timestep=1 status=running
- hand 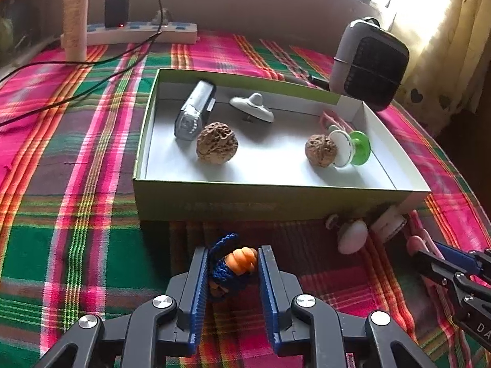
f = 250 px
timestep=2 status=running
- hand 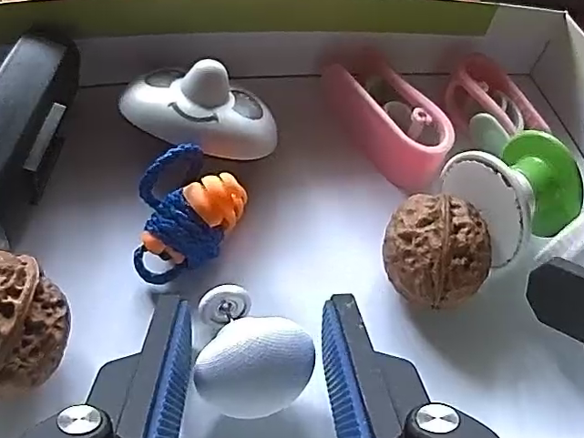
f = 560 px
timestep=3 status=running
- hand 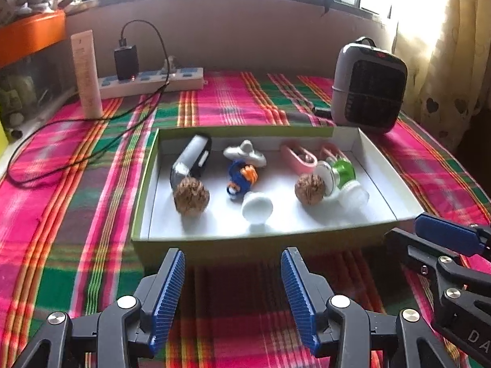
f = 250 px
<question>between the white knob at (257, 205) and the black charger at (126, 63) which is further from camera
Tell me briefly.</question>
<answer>It's the black charger.</answer>
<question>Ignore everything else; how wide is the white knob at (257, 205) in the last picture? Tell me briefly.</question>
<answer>roughly 2.6cm</answer>
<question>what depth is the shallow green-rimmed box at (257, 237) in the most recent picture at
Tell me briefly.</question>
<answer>Roughly 15.4cm from the viewpoint.</answer>
